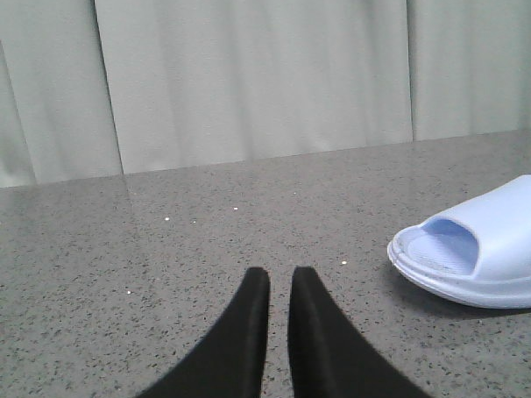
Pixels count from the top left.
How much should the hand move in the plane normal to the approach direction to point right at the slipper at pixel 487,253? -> Right 126 millimeters and down 64 millimeters.
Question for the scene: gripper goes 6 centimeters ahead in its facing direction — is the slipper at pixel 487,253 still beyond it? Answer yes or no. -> Yes.
